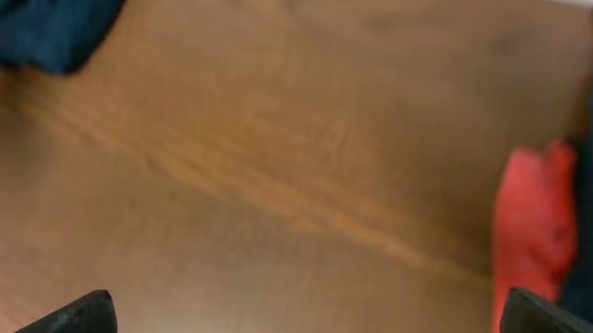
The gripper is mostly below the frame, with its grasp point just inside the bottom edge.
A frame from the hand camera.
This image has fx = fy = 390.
What forward advance puts the fingertips level with the red-pink garment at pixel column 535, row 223 in cm? 21.2
Relative to the hand, does the red-pink garment fall on the left or right? right
